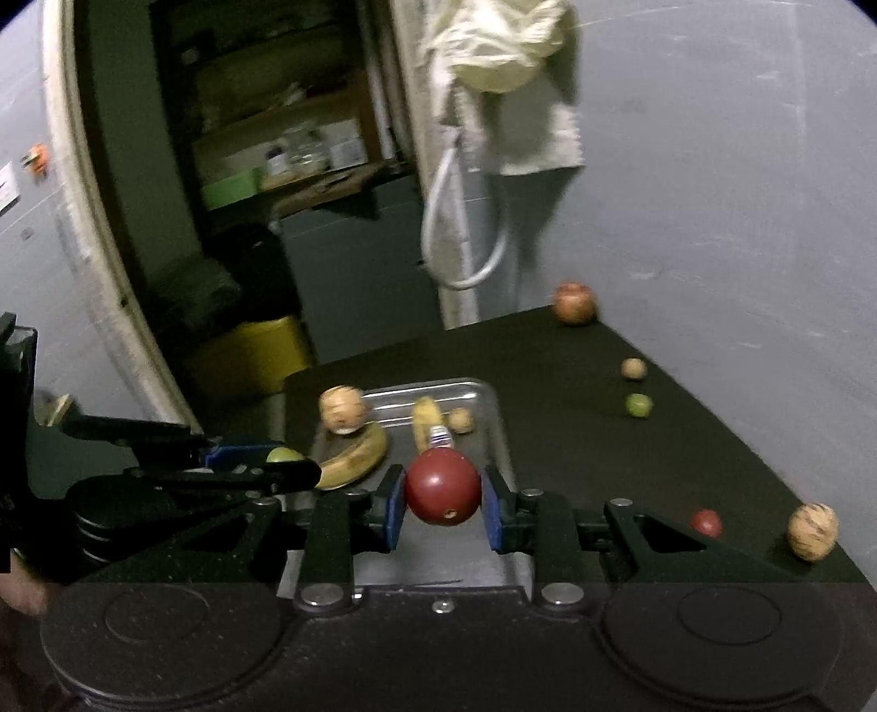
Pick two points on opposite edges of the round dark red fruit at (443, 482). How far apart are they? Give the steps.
Real span ≈ 2.7 cm
Endpoints: (443, 447), (443, 525)
Span in pixels = 525 - 447 = 78 px
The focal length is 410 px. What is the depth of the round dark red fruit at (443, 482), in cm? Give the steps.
Depth = focal length * real span / span in pixels = 410 * 2.7 / 78 = 14.2 cm
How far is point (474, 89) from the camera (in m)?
0.48
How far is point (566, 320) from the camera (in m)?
0.58
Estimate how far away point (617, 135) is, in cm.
41.0
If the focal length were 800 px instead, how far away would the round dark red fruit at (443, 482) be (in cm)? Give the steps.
Depth = focal length * real span / span in pixels = 800 * 2.7 / 78 = 27.7 cm
